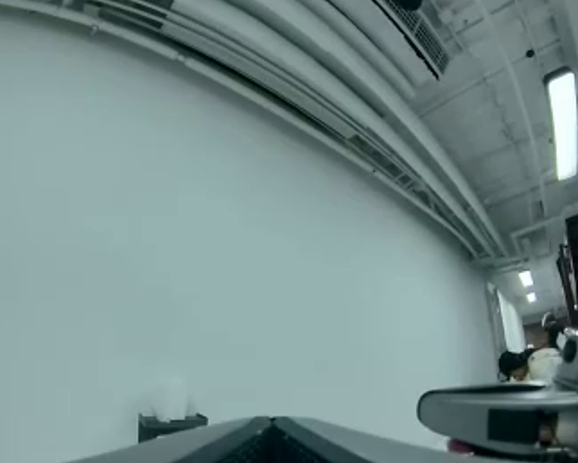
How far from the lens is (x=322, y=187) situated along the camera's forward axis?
5.078ft

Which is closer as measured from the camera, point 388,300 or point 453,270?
point 388,300

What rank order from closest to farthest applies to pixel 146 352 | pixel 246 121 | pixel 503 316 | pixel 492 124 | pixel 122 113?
pixel 146 352
pixel 122 113
pixel 246 121
pixel 492 124
pixel 503 316

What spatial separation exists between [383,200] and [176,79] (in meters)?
1.59

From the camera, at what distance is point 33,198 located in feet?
1.96

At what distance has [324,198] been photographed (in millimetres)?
1518

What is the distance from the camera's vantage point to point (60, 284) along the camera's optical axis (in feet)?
1.84

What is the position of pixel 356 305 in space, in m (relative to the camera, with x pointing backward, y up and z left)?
(-1.326, -0.370, -0.345)

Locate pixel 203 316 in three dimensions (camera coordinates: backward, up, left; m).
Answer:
(-0.797, -0.267, 0.268)

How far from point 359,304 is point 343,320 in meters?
0.17

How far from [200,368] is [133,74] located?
1234 mm

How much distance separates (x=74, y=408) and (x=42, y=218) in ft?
1.74

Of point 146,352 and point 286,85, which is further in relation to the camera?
point 286,85

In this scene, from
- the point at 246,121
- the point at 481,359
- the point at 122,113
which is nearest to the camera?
the point at 122,113

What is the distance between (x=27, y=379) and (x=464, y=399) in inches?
32.15

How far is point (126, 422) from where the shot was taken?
519mm

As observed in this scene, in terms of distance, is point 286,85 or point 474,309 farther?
point 474,309

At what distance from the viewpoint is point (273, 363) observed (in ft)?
2.91

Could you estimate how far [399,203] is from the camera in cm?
225.5

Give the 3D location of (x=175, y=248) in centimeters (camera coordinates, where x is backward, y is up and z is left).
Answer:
(-83.4, -4.9, 36.9)

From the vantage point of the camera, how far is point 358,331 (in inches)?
49.57

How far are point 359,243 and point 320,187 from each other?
394 mm

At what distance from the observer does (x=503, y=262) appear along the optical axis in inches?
130.84
